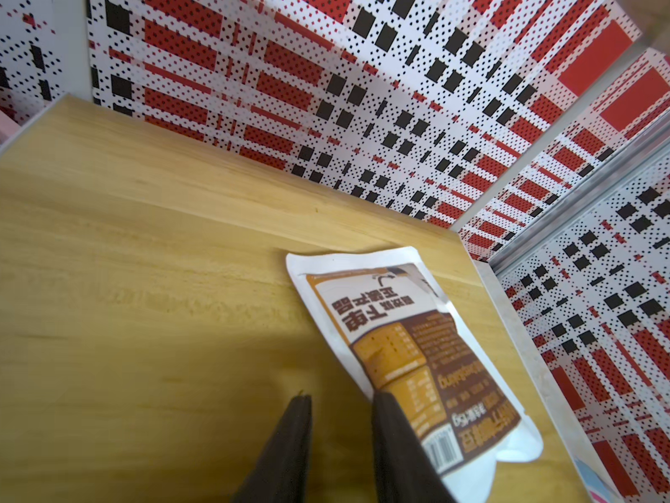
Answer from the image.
Of the two, the brown bag at 413,348 and the spot at pixel 155,405, which one is farther back? Answer in JSON. Answer: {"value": "brown bag at 413,348"}
Do you think the spot at pixel 364,149 or the spot at pixel 251,96 is closer to the camera? Answer in JSON. Answer: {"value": "spot at pixel 251,96"}
Which is further off, the spot at pixel 238,395 or the spot at pixel 59,88? Answer in JSON. Answer: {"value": "spot at pixel 59,88"}
If you stretched a string from the spot at pixel 59,88 straight to the brown bag at 413,348, how long would it be (cm)? Answer in JSON. Answer: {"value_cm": 44.8}
Please compute the straight-line distance between the spot at pixel 155,405 and the spot at pixel 238,395. Use cm. Answer in JSON. Answer: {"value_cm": 2.6}
